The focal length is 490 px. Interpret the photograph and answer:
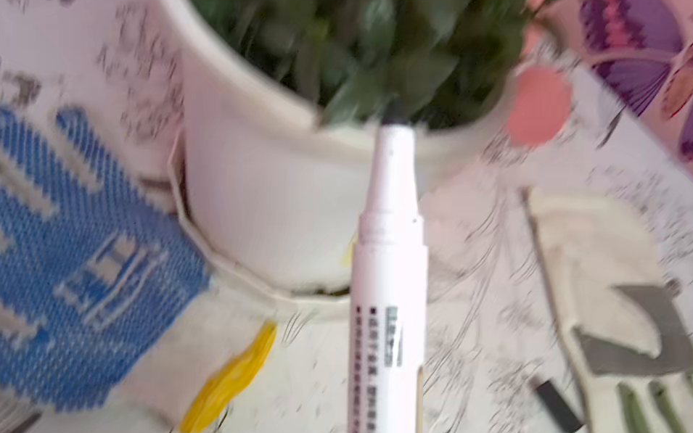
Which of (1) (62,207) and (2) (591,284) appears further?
(2) (591,284)

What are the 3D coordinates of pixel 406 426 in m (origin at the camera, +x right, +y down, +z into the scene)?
(0.010, 0.034, 0.080)

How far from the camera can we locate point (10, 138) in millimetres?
299

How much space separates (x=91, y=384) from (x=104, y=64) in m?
0.218

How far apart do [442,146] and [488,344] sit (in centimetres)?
17.7

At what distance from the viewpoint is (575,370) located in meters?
0.328

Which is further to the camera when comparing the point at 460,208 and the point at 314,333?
the point at 460,208

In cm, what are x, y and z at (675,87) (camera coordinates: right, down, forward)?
(38.6, -13.9, 57.2)

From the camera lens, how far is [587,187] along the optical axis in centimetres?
46.2

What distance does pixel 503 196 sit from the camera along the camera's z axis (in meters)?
0.416

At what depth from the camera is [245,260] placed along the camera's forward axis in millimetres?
274

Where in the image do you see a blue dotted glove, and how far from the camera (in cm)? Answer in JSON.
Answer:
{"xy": [26, 269], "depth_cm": 25.9}

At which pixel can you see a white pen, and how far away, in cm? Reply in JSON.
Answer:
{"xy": [382, 345], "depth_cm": 8.1}

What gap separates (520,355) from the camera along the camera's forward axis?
32.5 centimetres

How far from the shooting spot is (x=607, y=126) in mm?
540

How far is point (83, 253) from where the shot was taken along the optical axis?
0.271 metres

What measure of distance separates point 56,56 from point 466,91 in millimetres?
280

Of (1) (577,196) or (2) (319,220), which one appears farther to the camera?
(1) (577,196)

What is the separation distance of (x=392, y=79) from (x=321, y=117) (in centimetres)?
2.8
